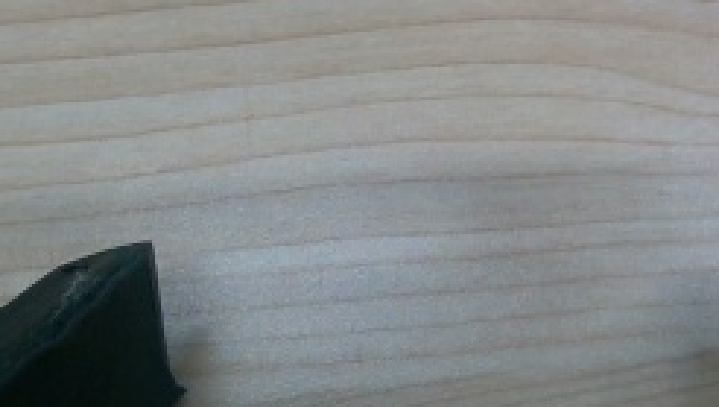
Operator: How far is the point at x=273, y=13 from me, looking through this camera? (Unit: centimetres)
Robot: 13.4 centimetres
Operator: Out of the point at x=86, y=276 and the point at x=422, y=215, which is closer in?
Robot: the point at x=86, y=276
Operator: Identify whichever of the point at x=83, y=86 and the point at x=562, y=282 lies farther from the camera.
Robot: the point at x=83, y=86
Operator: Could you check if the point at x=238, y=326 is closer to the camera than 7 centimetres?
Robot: no
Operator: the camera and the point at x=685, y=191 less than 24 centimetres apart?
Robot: yes
